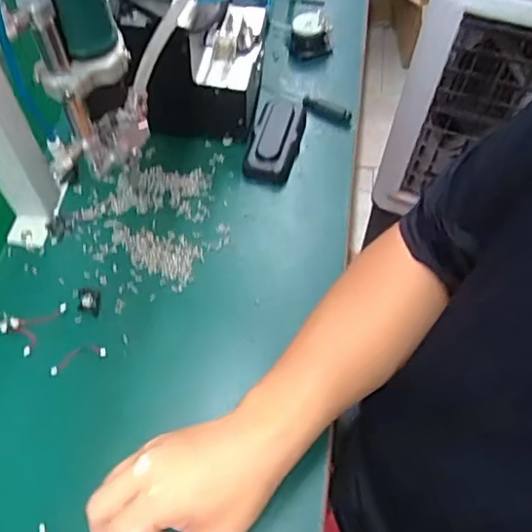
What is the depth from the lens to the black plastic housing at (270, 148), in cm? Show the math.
Edge pixels: (289, 100), (262, 183)
Real size across the line of sight ~ 9.8 cm
Apparent size = sqrt((289 - 262)**2 + (183 - 100)**2) = 87 px
Focal length ~ 560 px
Depth = focal length * real size / apparent size = 560 * 9.8 / 87 = 63.1 cm
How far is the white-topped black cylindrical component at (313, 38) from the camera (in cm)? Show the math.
Edge pixels: (310, 10), (310, 60)
Real size across the line of sight ~ 6.3 cm
Apparent size = 60 - 10 = 50 px
Depth = focal length * real size / apparent size = 560 * 6.3 / 50 = 70.6 cm
